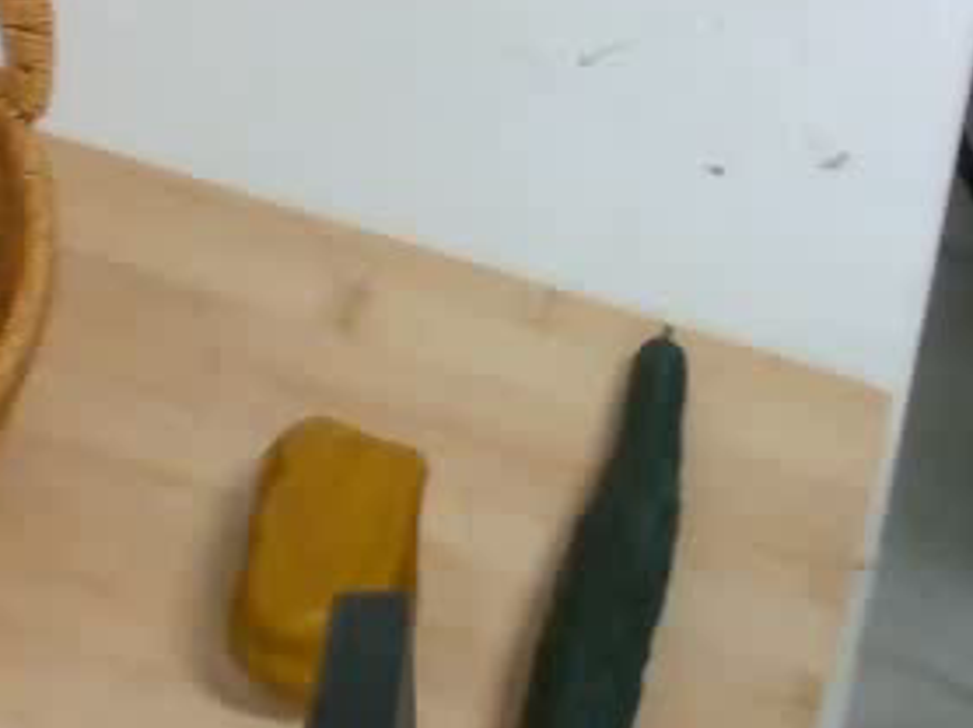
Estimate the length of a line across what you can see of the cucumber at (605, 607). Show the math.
True size ≈ 3.3 cm
Endpoints: (554, 597), (660, 618)
Size in the image = √((660 - 554)² + (618 - 597)²) = 108 px
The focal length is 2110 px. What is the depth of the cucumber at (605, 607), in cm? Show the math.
Distance from the camera = focal length · true size / size in the image = 2110 · 3.3 / 108 = 64.5 cm
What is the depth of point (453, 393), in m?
0.699
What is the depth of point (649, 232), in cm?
75.7
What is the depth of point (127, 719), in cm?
61.9
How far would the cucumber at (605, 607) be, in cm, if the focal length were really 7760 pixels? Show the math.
Distance from the camera = focal length · true size / size in the image = 7760 · 3.3 / 108 = 237.1 cm
